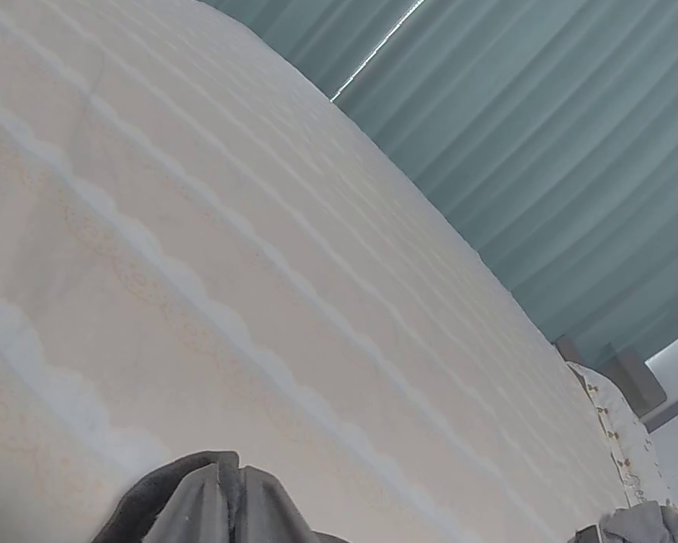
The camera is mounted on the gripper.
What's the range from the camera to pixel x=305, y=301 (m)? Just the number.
0.235
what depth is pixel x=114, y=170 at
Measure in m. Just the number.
0.175
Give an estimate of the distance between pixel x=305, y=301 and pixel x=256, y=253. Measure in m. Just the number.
0.040
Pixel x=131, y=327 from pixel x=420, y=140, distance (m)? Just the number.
1.436
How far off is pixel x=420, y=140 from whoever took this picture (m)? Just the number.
1.428
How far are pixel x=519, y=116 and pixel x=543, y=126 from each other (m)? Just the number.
0.094
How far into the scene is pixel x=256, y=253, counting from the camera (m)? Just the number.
0.228
